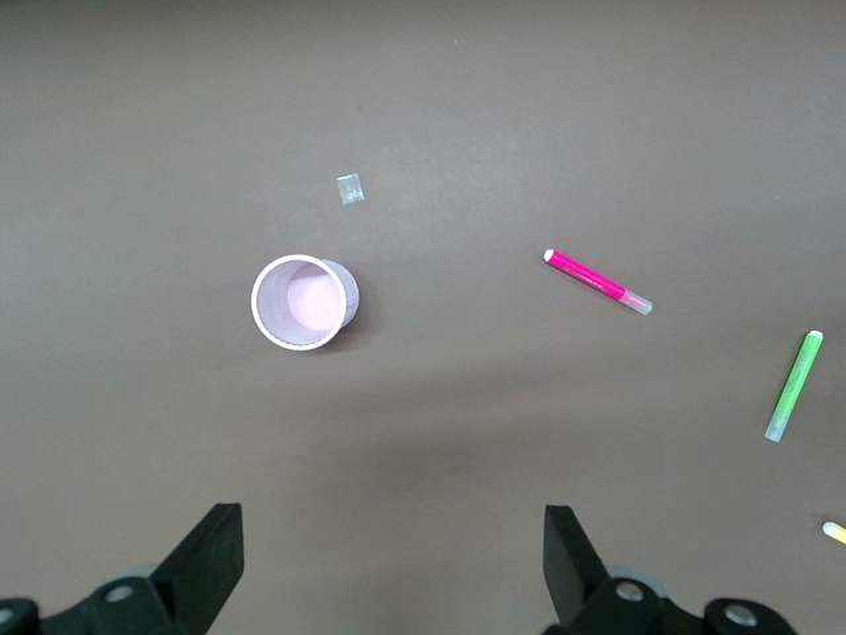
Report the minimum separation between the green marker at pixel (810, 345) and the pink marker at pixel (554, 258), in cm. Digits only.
17.2

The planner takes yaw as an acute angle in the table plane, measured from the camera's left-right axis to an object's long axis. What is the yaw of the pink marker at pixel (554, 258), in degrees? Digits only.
28

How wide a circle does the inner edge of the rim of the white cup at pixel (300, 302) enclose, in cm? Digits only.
8.5

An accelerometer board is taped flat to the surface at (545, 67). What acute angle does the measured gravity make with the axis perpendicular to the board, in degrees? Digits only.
0

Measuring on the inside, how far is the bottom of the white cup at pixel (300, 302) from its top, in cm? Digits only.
8.6

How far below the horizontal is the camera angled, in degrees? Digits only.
84

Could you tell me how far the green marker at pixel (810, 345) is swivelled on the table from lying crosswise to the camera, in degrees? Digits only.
75

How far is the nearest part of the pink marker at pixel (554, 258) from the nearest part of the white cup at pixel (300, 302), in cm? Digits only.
20.3

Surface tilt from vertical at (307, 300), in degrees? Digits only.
88

